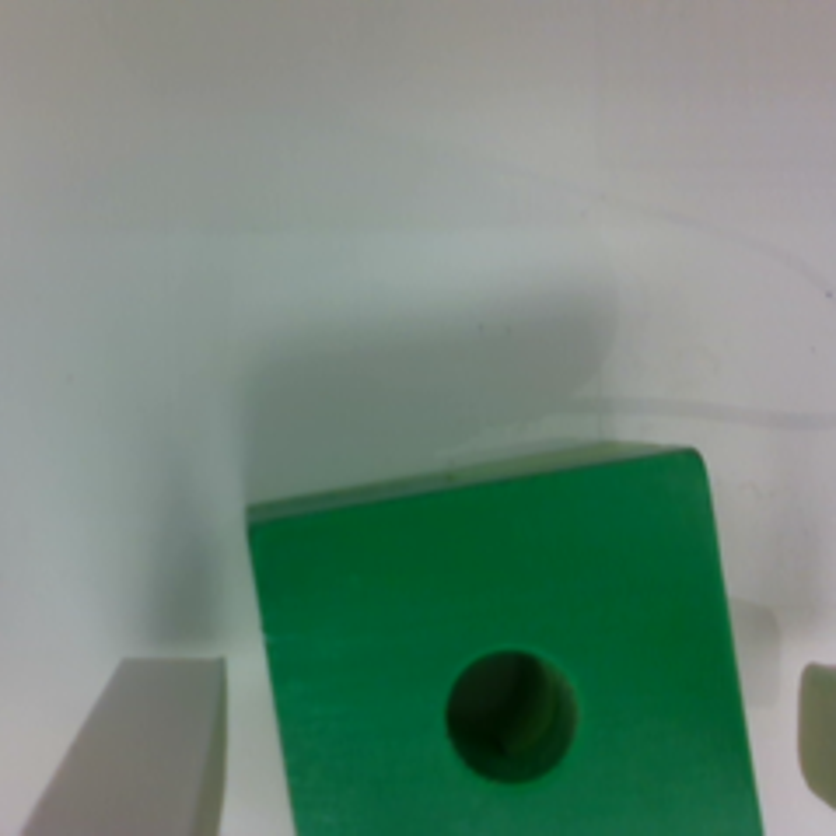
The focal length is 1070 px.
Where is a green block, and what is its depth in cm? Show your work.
Location: (498, 638)
Edge pixels: (278, 703), (728, 633)
Size in pixels = sqrt((728 - 278)^2 + (703 - 633)^2) = 455 px
Real size: about 5.7 cm
Distance = focal length * real size / size in pixels = 1070 * 5.7 / 455 = 13.4 cm
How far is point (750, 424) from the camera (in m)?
0.167
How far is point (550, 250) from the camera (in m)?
0.166
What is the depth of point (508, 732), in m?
0.151
